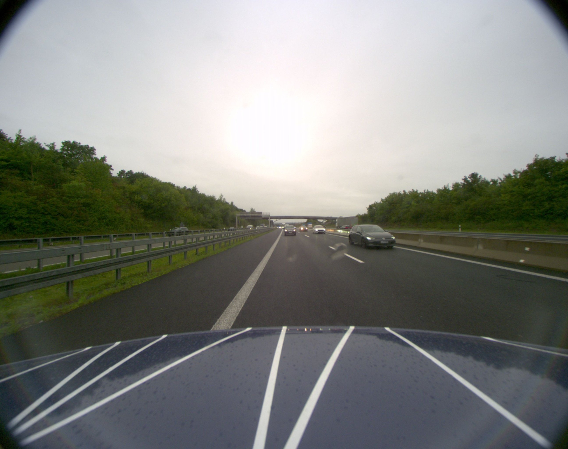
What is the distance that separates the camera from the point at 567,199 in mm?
23559

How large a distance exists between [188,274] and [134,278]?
5.80 ft

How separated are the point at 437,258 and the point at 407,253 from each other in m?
1.60

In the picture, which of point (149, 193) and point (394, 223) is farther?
point (394, 223)

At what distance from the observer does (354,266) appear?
7727 mm

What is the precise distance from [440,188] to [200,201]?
69850 millimetres

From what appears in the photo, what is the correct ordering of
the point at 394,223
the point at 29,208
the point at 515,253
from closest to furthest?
the point at 515,253 < the point at 29,208 < the point at 394,223

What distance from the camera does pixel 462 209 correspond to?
1450 inches

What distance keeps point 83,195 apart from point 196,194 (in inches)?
1567

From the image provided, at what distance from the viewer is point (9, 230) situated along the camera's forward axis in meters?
21.6

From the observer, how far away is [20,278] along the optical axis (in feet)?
19.9

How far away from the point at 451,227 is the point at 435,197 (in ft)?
48.6

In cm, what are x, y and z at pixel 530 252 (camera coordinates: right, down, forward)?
(794, 82, 646)

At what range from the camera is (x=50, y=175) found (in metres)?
28.7

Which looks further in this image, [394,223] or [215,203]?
[215,203]

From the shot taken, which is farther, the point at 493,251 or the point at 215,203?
the point at 215,203

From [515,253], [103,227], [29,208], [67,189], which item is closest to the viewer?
[515,253]

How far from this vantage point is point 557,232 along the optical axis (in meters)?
22.8

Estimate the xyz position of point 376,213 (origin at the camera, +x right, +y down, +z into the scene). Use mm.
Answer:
(32915, -4857, 71757)

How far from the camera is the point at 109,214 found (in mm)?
31791

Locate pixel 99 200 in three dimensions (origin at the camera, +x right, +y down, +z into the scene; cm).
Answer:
(-2779, -388, 2992)

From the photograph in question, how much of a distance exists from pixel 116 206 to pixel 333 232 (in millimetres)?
36975

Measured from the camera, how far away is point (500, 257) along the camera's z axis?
7304mm
